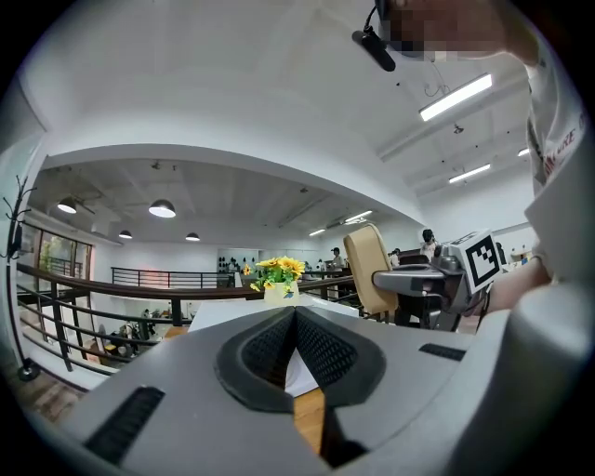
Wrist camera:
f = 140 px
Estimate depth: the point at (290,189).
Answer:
3.32 m
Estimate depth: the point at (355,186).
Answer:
1.61 m
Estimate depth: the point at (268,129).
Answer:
1.15 m
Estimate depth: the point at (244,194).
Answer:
3.41 m
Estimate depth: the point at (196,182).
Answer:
2.70 m
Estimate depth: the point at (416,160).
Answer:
2.24 m
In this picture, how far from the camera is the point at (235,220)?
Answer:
4.69 m
